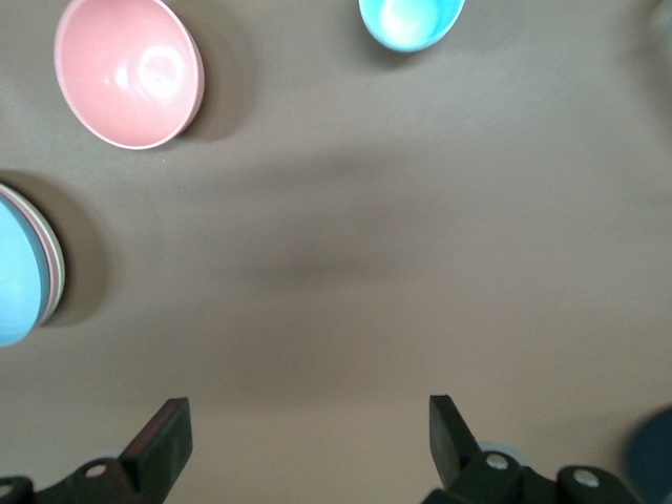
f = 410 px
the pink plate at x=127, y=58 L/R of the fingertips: left
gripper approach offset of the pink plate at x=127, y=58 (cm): 25.3
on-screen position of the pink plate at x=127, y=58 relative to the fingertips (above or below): above
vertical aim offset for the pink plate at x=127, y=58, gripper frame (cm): up 22.1
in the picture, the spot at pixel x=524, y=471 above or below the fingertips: below
